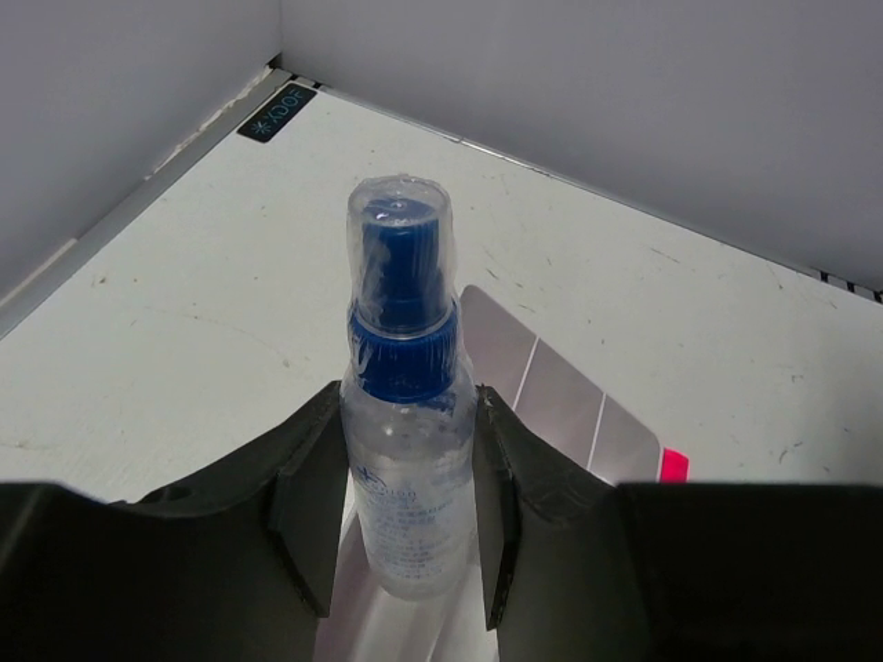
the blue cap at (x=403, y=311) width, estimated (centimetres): 1.9
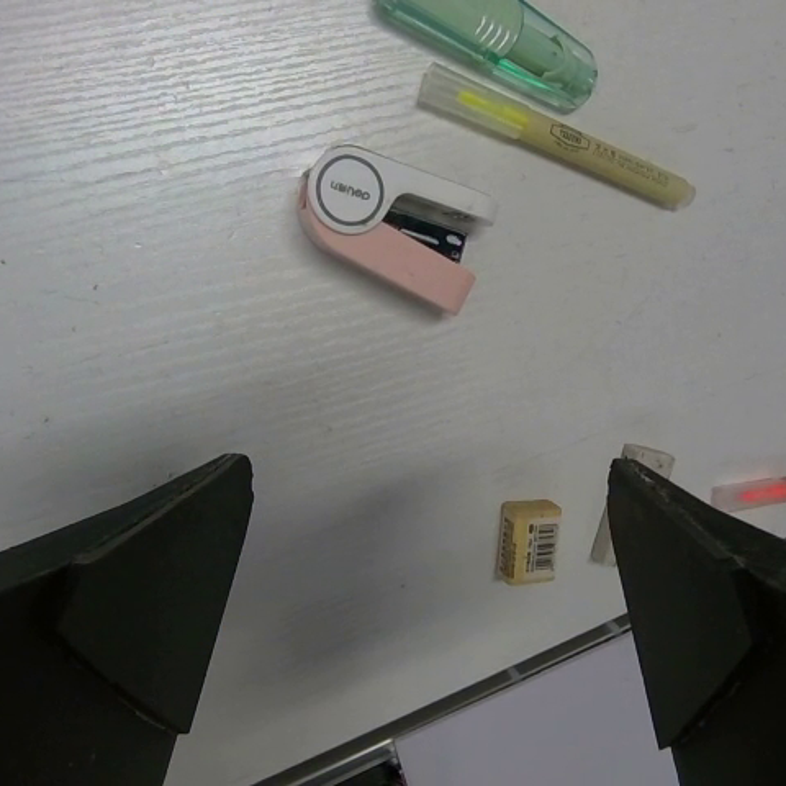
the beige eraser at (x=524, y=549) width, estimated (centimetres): 2.3
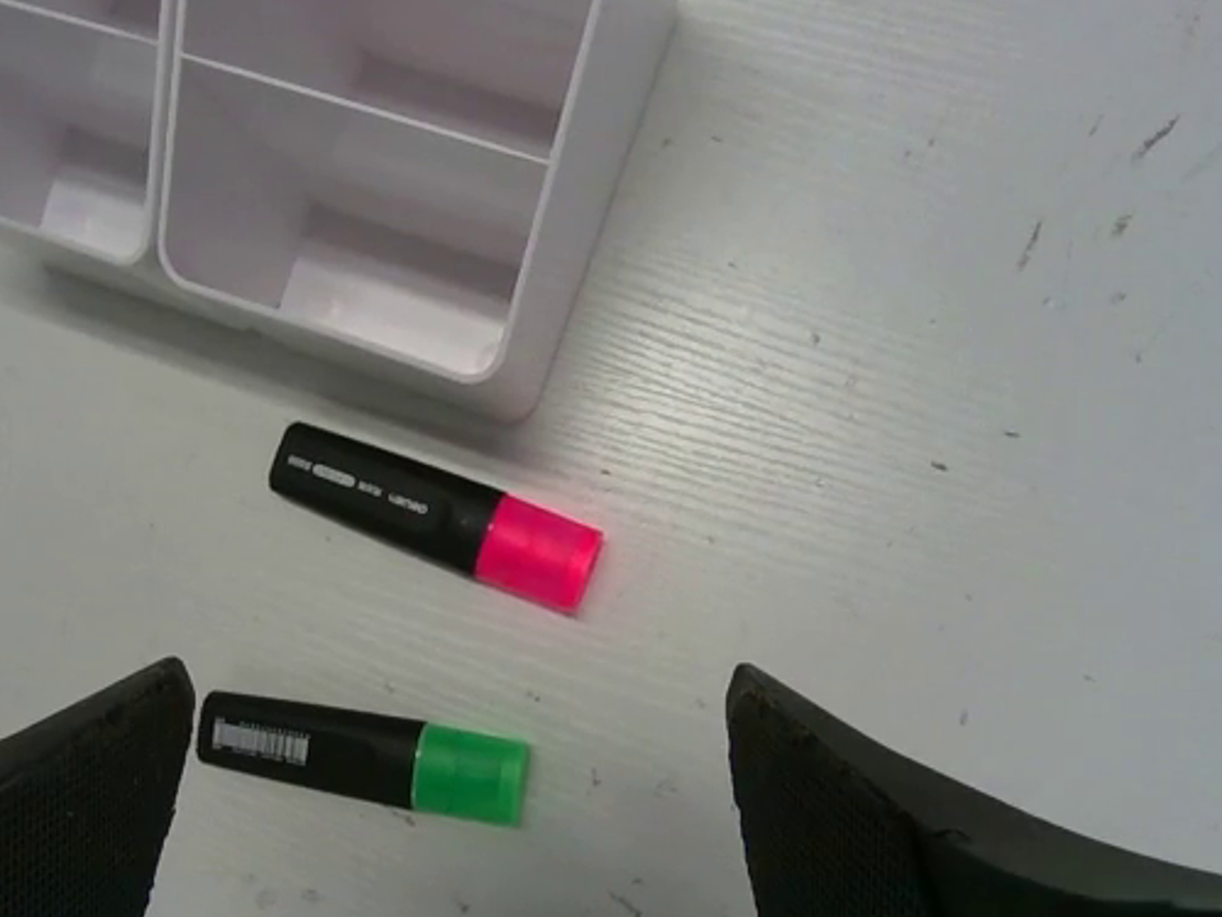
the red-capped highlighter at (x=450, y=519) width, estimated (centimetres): 2.5
